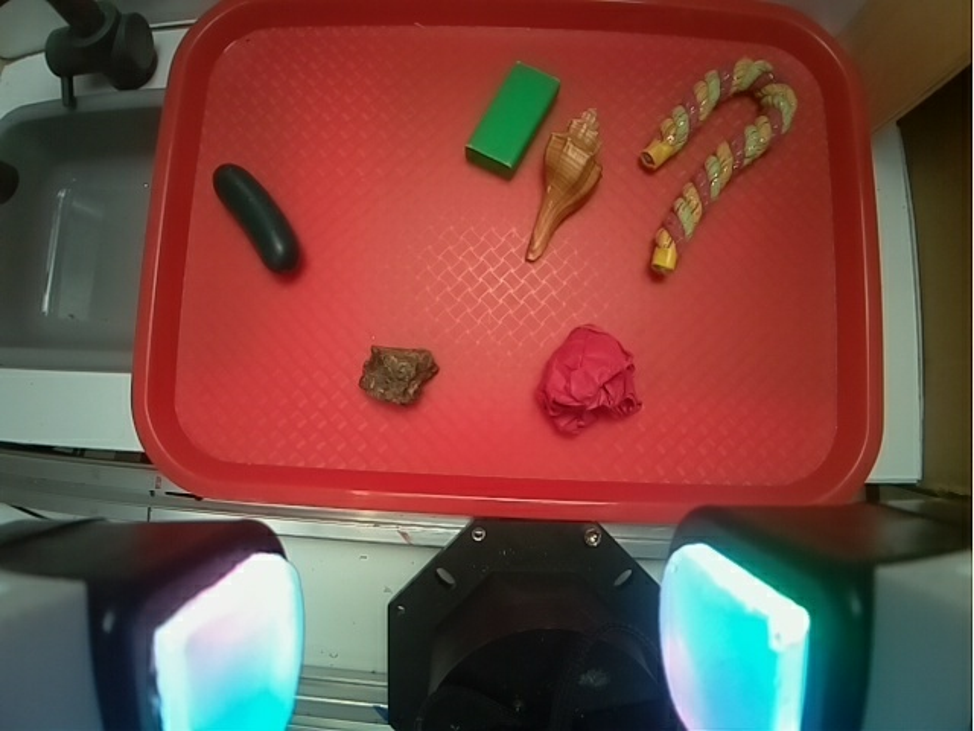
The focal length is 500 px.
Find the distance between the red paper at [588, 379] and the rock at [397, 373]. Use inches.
3.8
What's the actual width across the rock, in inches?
1.5
